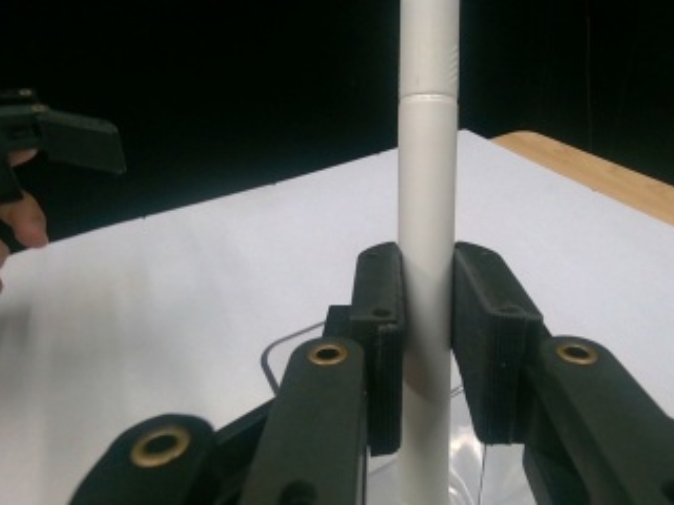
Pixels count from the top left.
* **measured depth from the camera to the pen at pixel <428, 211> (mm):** 89
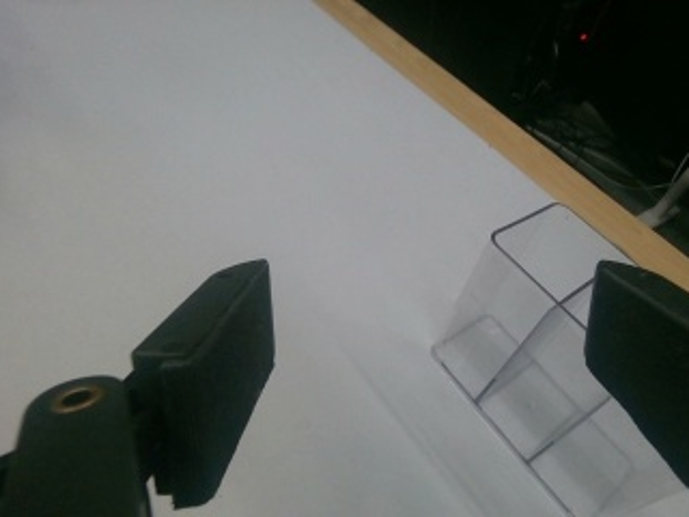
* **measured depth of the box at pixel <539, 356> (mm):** 211
